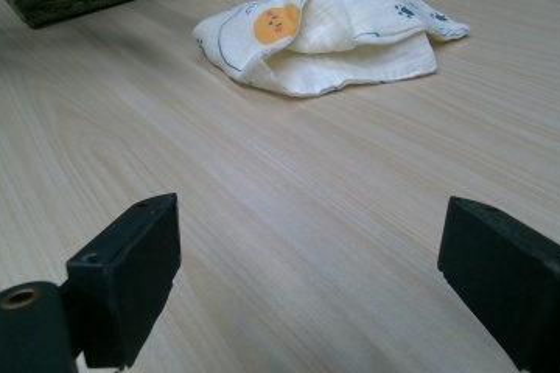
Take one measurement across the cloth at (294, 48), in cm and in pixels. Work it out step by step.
Physical size ≈ 16.9 cm
Edge pixels: (201, 48), (430, 48)
Size in the image = 430 - 201 = 229 px
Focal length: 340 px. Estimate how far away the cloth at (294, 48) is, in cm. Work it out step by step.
Depth = focal length × physical size / size in the image = 340 × 16.9 / 229 = 25.1 cm
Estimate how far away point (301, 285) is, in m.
0.143
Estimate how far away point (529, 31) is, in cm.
28.6
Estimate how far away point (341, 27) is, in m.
0.235
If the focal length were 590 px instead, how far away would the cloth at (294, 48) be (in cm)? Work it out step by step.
Depth = focal length × physical size / size in the image = 590 × 16.9 / 229 = 43.5 cm
